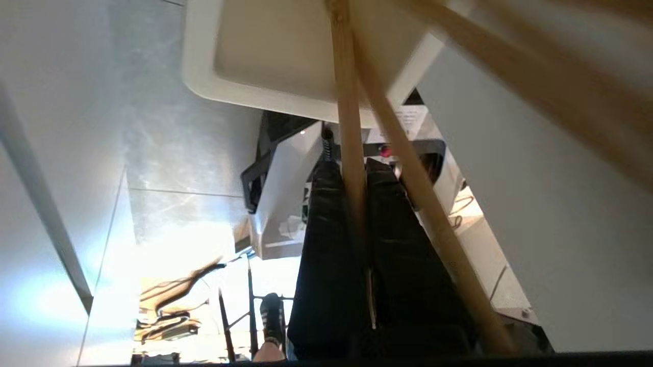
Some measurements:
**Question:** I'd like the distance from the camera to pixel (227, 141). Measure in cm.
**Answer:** Around 90.0 cm.

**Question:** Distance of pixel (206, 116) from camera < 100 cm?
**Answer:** Yes.

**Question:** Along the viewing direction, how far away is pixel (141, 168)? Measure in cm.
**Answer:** Around 93.1 cm.

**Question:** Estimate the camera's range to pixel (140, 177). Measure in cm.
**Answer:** Around 96.1 cm.

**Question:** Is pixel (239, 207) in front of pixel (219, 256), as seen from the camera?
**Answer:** Yes.

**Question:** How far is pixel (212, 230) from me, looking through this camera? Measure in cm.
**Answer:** Around 124.7 cm.

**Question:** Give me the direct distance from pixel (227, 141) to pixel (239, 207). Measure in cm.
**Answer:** Around 32.3 cm.

